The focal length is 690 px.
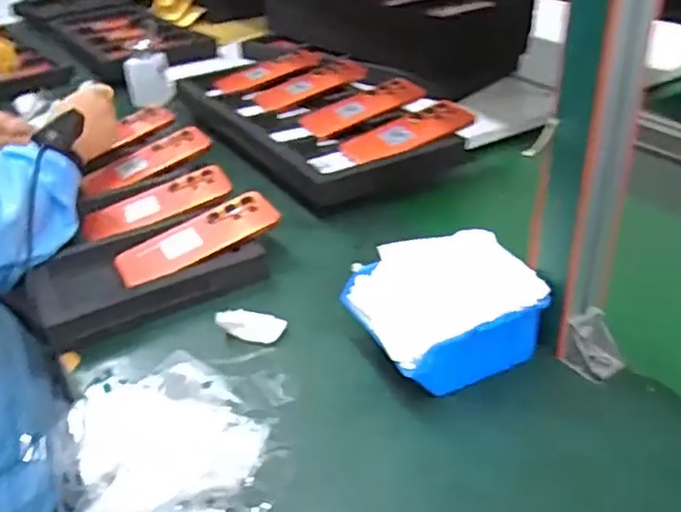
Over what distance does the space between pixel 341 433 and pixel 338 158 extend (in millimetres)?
399

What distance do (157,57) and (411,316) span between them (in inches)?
29.64

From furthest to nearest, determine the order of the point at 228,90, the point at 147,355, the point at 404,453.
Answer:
the point at 228,90 → the point at 147,355 → the point at 404,453

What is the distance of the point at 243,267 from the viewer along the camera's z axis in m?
0.70

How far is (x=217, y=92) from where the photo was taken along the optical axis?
1.06 metres

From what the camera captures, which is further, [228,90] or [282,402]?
[228,90]

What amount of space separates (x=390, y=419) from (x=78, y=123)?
50.6 cm

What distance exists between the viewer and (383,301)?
1.890 feet

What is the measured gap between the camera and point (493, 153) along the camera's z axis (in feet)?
2.96

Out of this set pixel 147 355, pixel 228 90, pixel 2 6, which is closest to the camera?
pixel 147 355

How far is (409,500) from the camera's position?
508 millimetres

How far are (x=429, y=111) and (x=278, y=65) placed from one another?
323mm

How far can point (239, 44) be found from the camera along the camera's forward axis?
1269mm

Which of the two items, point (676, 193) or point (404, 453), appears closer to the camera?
point (404, 453)

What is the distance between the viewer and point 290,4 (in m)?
1.30

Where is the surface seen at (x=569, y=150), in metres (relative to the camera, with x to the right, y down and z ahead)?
(0.166, -0.076, 0.502)

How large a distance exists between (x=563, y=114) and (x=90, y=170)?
0.63 meters

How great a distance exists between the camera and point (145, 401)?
1.855ft

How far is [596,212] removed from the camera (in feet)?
1.68

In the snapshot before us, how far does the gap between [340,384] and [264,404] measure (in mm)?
66

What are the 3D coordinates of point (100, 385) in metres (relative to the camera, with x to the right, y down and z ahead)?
(-0.195, 0.106, 0.564)

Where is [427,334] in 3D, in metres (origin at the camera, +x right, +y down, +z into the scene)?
(0.068, 0.062, 0.542)
